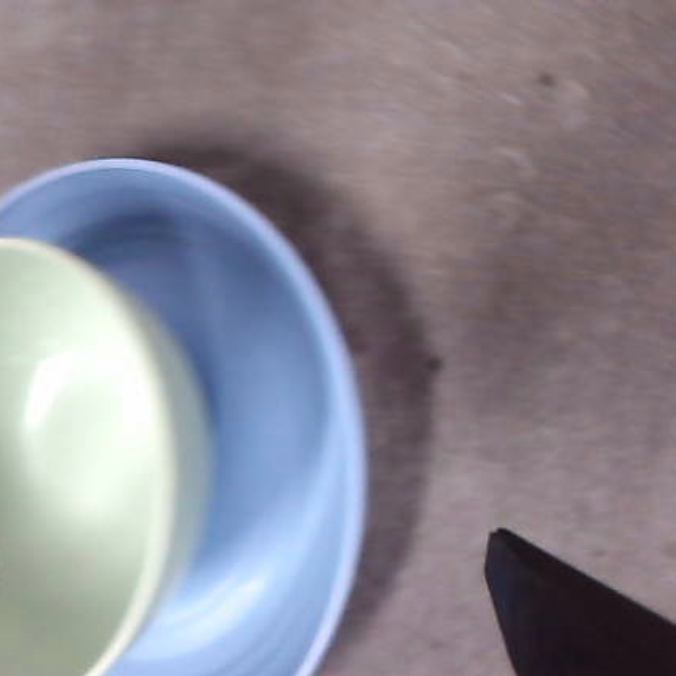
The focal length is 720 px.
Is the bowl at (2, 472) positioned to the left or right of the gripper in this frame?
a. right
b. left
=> b
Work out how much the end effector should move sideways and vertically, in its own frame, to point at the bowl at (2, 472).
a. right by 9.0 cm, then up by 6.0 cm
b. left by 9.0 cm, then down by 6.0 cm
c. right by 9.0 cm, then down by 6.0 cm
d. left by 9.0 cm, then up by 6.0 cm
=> b
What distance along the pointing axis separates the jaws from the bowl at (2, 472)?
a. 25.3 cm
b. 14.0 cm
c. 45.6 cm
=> b
